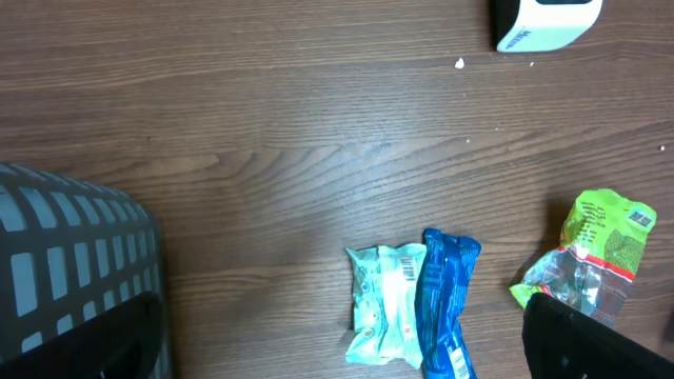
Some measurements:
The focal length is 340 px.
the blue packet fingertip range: 29.1 centimeters
